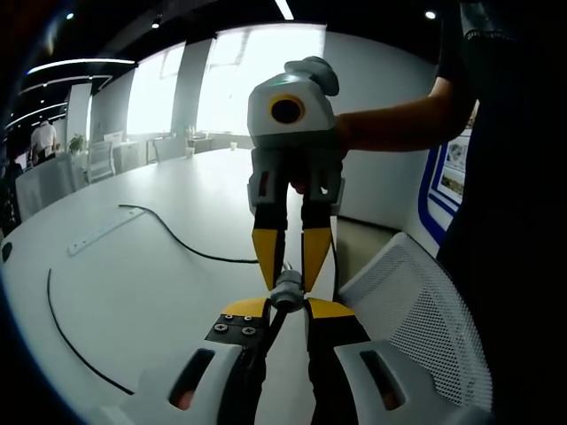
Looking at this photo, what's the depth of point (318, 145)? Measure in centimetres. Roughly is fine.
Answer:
17
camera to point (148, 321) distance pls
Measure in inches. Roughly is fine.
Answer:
7
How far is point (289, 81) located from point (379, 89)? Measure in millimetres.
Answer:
2566
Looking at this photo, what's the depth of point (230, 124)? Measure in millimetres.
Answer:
2567
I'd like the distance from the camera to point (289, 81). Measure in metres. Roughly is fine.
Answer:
0.12
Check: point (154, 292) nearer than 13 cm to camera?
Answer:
No.
